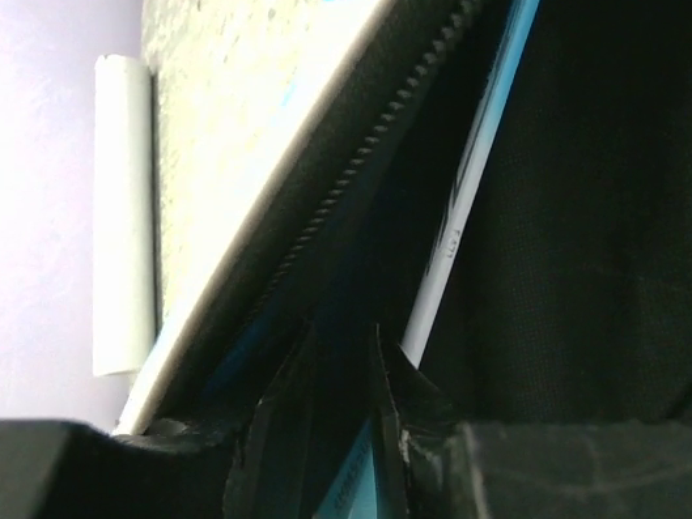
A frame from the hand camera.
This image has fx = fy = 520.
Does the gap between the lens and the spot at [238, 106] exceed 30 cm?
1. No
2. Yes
2.
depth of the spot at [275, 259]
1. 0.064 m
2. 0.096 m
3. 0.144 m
2.
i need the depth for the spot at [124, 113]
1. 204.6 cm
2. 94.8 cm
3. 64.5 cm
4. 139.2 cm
3.
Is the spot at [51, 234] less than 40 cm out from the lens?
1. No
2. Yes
1.
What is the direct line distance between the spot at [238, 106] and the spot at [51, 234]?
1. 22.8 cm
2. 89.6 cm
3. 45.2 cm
3.
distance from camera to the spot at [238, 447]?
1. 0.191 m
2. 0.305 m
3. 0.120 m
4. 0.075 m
4.
